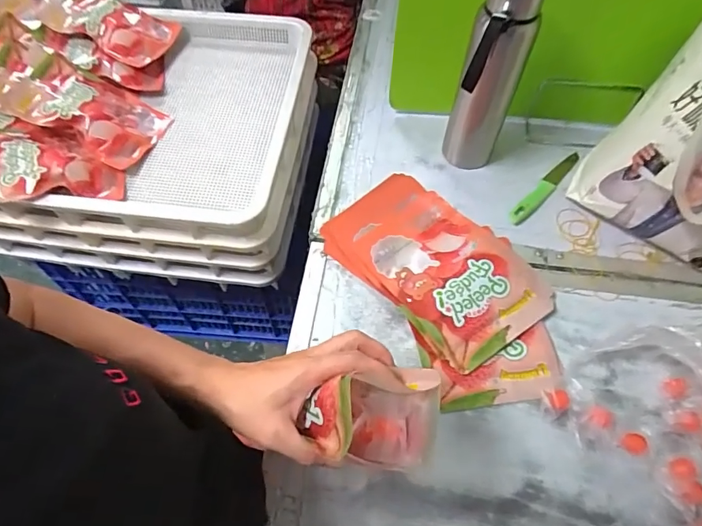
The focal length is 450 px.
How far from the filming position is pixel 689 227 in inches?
21.44

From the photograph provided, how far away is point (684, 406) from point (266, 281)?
615mm

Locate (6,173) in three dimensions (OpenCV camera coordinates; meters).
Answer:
(-0.501, -0.129, 0.636)

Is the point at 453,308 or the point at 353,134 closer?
the point at 453,308

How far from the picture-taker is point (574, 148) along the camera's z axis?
2.326 ft

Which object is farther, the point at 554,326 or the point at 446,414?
the point at 554,326

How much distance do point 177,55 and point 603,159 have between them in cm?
74.7

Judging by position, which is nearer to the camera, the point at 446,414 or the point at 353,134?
the point at 446,414

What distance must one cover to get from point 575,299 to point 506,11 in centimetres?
35.1

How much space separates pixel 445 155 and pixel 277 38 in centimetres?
41.4

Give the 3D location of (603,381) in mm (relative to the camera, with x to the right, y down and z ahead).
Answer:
(291, 137, 521)

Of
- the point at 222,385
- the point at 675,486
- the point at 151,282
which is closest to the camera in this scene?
the point at 222,385

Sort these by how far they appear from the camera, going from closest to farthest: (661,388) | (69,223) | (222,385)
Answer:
(222,385)
(661,388)
(69,223)

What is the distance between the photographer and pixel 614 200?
591mm

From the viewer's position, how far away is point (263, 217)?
655 millimetres

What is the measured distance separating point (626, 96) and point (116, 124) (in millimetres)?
783

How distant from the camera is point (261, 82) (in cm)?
82.4

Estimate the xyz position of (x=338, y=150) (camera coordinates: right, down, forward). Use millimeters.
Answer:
(-20, -180, 720)

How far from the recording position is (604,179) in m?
0.590

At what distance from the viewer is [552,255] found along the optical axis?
2.020ft

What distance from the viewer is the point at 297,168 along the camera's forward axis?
842mm

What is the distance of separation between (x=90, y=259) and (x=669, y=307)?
90.4 cm

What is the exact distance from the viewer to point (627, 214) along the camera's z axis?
591 millimetres
